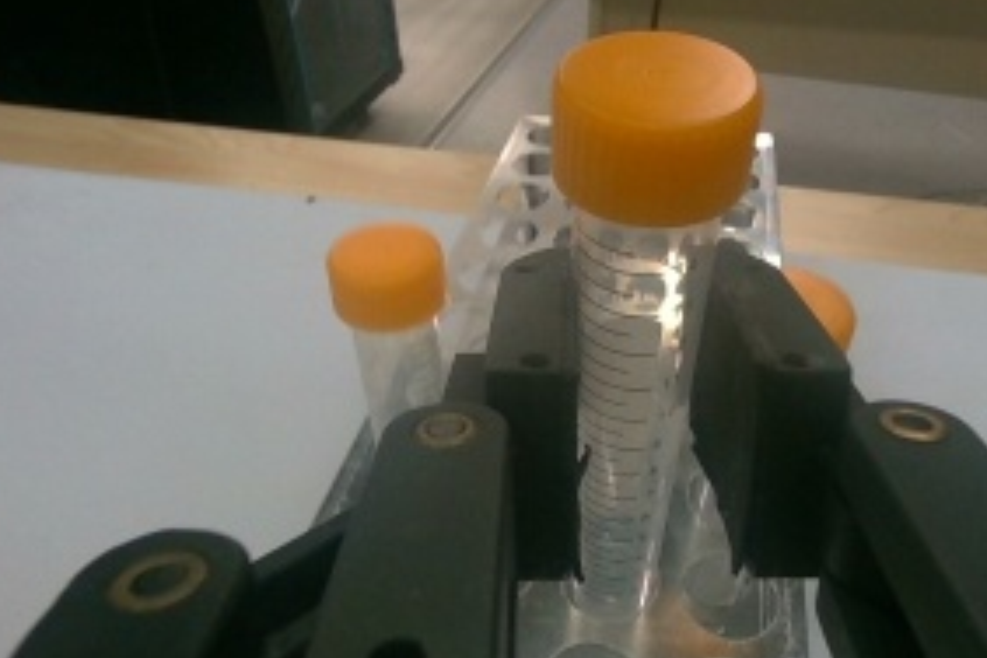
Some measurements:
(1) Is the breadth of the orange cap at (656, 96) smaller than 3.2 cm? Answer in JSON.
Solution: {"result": true}
